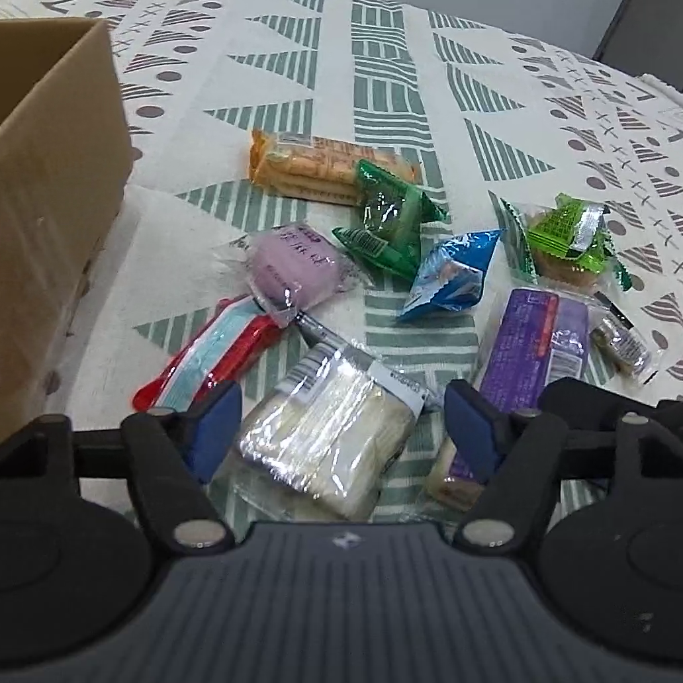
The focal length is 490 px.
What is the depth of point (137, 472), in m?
0.072
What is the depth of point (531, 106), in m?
0.392
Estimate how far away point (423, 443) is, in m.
0.184
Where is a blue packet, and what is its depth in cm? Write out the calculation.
Pixel: (451, 273)
Endpoints: (421, 263), (483, 289)
Size in the image = √((483 - 421)² + (289 - 263)²) = 67 px
True size ≈ 3.0 cm
Depth = focal length × true size / size in the image = 490 × 3.0 / 67 = 21.9 cm
